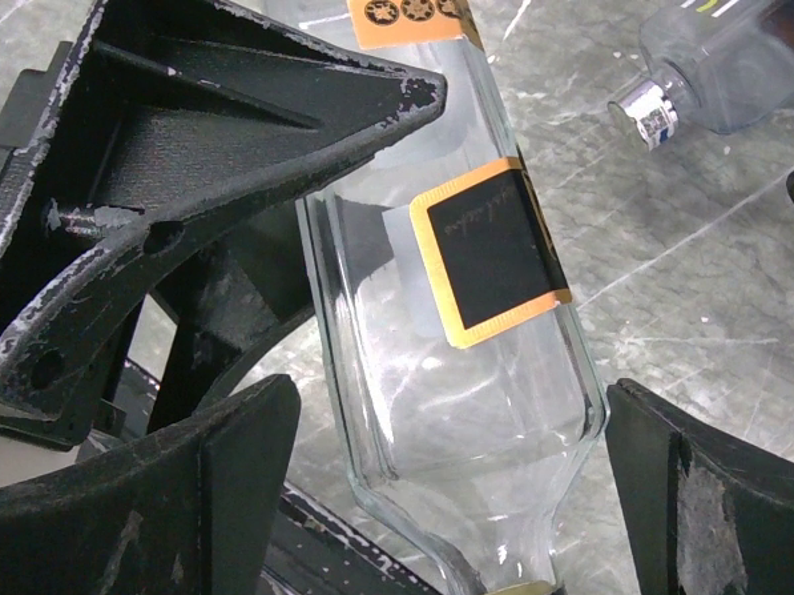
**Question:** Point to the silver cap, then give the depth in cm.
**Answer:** x=643, y=113, 29 centimeters

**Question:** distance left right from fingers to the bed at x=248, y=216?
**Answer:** I can't find the bed in this picture.

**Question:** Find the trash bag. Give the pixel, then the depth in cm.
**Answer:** The camera can't see the trash bag from here.

